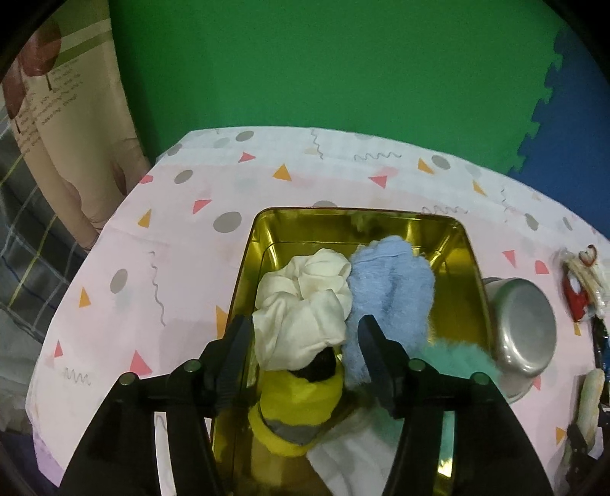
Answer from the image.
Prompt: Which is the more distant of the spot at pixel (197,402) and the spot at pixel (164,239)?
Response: The spot at pixel (164,239).

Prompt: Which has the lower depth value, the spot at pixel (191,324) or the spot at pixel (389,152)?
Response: The spot at pixel (191,324).

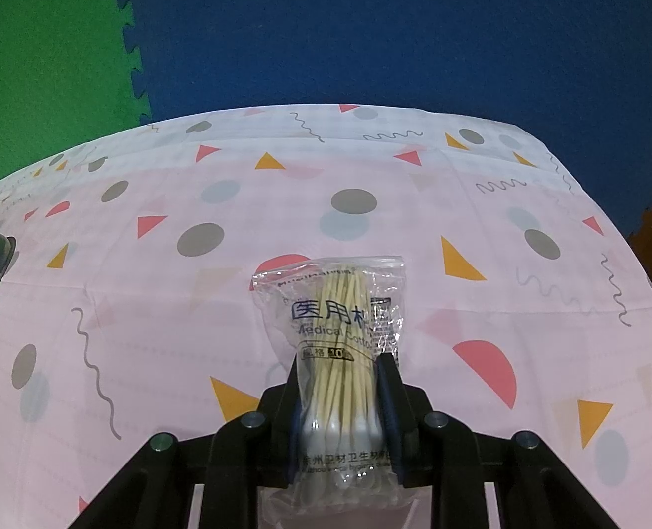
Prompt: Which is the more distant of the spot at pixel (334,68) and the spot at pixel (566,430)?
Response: The spot at pixel (334,68).

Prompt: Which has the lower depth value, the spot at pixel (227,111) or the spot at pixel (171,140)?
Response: The spot at pixel (171,140).

